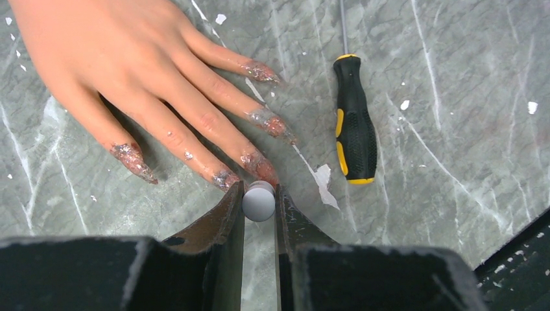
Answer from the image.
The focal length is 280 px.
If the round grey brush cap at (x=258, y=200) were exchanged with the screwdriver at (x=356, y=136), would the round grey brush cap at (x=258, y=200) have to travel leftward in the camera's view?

no

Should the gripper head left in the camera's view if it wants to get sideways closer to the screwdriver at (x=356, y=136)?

no

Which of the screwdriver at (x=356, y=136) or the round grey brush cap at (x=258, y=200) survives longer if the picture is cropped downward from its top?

the round grey brush cap

